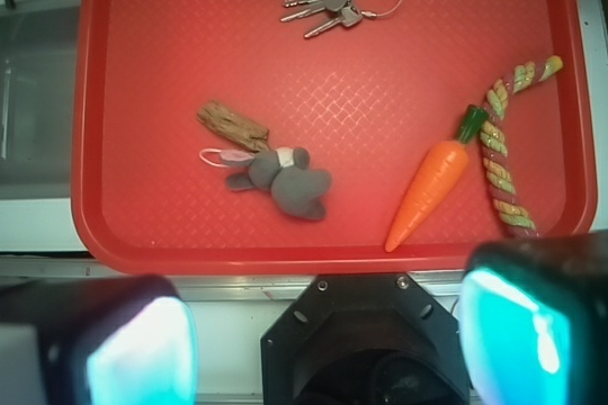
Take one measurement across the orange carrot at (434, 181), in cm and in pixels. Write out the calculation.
True size ≈ 12.3 cm
Edges: (397, 247), (477, 107)
Size in the image = √((477 - 397)² + (247 - 107)²) = 161 px
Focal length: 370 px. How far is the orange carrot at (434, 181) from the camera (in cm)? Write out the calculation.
Distance = focal length × true size / size in the image = 370 × 12.3 / 161 = 28.3 cm
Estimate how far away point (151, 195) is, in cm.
29.4
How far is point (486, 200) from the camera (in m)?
0.299
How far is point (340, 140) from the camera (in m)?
0.301
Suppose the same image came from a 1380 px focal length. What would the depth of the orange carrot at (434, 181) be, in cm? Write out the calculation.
Distance = focal length × true size / size in the image = 1380 × 12.3 / 161 = 105.4 cm
